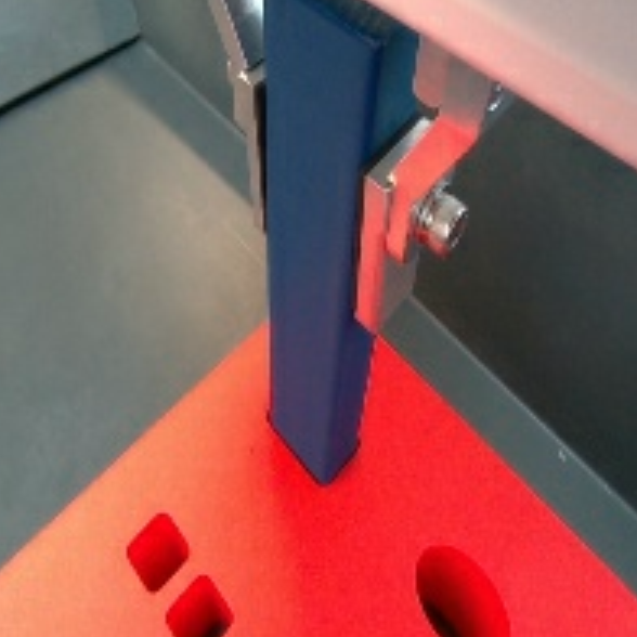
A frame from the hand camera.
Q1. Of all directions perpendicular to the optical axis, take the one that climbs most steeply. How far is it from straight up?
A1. 49 deg

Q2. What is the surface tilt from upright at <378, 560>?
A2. 89 deg

